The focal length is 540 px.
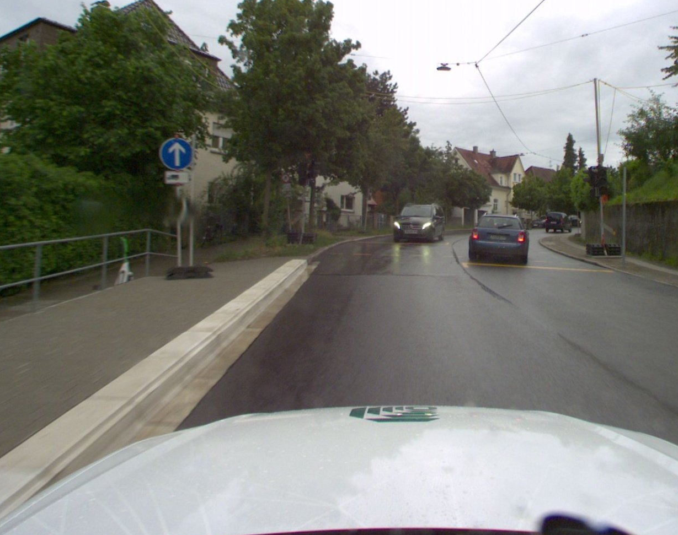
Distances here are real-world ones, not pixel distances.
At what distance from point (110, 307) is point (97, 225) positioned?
711 cm

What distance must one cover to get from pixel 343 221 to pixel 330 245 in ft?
79.1

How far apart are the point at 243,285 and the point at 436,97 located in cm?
1195

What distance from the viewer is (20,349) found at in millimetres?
5271

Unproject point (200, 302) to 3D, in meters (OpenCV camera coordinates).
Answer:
(-1.84, 0.43, 7.56)

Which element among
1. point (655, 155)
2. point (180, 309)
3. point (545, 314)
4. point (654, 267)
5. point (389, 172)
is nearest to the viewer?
point (180, 309)

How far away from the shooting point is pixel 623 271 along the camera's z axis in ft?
44.7

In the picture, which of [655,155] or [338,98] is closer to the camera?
[338,98]

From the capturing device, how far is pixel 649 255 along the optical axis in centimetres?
1724

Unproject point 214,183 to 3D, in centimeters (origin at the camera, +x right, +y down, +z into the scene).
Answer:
(-572, -395, 2521)

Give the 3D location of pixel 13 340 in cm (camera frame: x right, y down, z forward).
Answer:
(-317, 67, 570)

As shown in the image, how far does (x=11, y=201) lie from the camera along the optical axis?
9.72m

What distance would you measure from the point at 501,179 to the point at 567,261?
5704cm

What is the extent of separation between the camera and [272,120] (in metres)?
14.5

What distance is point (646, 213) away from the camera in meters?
17.9

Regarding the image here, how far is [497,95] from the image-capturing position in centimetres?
1765

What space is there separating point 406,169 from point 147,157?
22931 mm

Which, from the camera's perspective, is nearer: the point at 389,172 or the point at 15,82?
the point at 15,82

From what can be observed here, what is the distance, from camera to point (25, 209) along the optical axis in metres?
10.2

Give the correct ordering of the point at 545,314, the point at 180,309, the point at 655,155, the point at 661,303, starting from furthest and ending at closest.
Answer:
the point at 655,155 > the point at 661,303 > the point at 545,314 > the point at 180,309

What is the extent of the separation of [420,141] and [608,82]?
20.4 m

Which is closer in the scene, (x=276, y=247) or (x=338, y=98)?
(x=338, y=98)

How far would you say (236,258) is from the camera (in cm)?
1528
